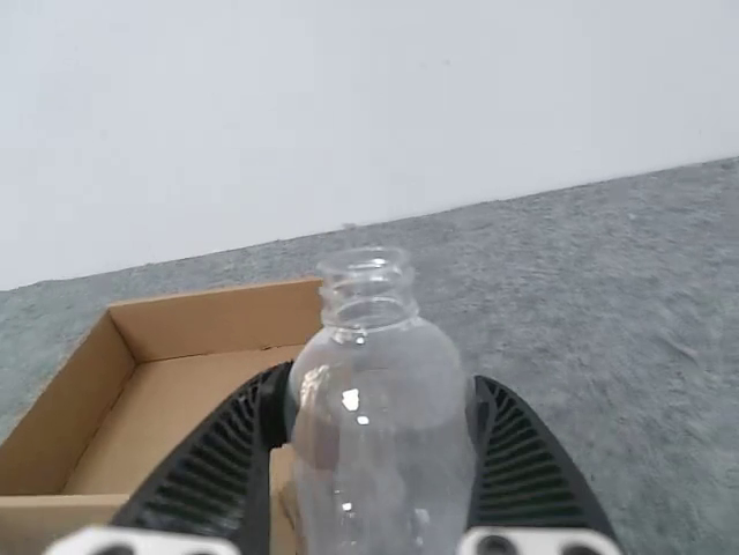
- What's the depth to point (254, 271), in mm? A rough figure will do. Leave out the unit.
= 462
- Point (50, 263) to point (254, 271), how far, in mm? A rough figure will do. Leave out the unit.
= 240
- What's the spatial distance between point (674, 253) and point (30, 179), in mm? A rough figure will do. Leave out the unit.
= 542
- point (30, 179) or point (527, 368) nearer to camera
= point (527, 368)
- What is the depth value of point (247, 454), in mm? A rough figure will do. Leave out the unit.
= 98
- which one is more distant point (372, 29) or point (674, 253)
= point (372, 29)
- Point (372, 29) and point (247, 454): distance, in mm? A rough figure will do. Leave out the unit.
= 378
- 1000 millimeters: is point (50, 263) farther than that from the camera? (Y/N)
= N.
